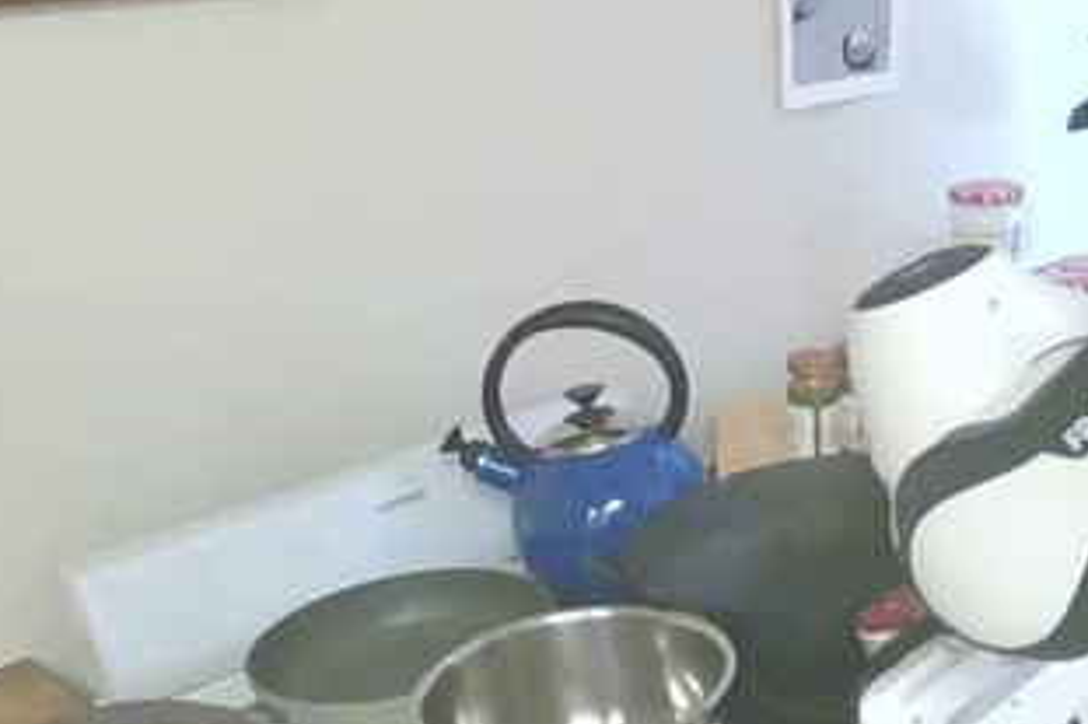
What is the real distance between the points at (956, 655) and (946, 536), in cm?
15.9
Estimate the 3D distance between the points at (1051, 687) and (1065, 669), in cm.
1.2
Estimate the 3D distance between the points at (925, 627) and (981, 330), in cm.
15.0
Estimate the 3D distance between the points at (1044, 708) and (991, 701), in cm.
3.7
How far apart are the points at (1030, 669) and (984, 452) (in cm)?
22.3
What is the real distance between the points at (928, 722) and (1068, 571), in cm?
17.6
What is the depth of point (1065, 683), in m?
0.700
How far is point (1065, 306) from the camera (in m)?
0.580
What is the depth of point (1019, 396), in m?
0.537
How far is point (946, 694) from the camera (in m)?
0.650
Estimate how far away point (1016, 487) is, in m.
0.490
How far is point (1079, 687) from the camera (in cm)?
70.6
